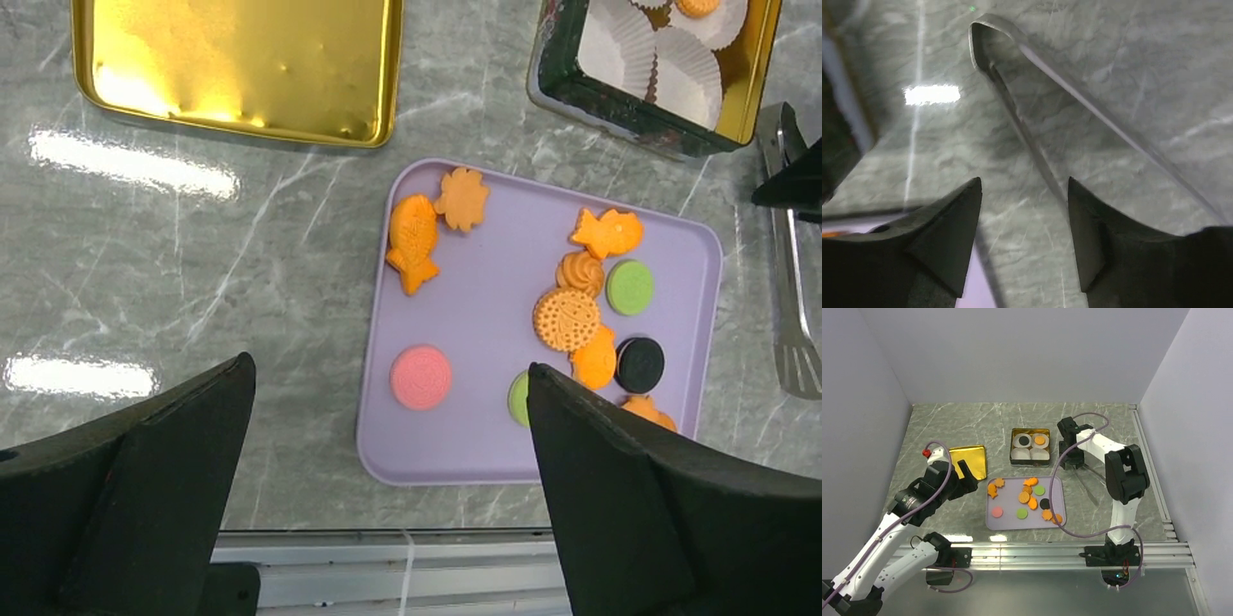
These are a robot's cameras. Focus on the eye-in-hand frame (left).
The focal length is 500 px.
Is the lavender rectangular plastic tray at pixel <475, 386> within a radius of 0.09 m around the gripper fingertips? No
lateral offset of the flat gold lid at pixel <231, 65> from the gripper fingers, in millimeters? 100 left
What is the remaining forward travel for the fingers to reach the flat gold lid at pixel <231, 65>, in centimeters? 21.2
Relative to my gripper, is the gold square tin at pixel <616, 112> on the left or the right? right
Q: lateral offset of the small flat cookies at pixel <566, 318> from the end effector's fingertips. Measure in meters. 0.119 right
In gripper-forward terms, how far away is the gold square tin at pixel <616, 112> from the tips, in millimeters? 257
